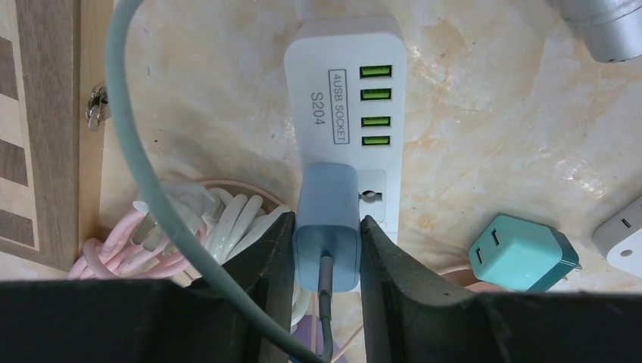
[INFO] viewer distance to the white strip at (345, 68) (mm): 129
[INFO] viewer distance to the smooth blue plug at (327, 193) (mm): 137
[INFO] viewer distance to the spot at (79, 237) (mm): 222
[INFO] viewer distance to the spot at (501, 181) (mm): 189
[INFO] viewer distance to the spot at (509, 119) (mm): 167
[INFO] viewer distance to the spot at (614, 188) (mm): 186
